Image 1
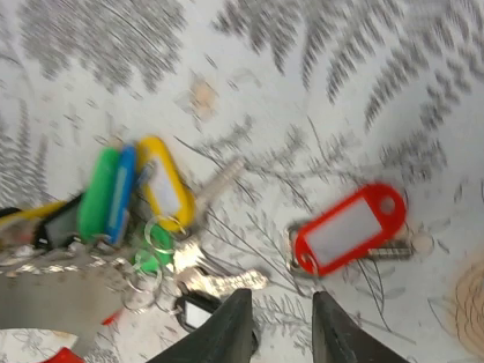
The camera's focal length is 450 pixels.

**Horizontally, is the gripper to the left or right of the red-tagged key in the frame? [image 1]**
left

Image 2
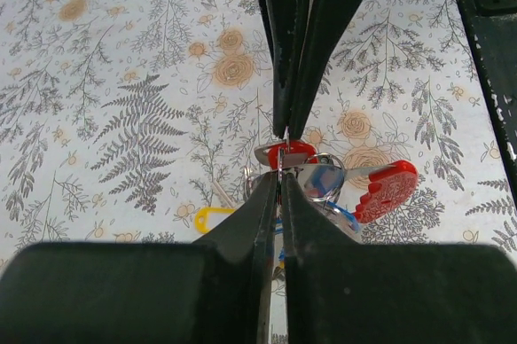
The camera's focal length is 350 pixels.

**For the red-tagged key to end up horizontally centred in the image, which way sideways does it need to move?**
left

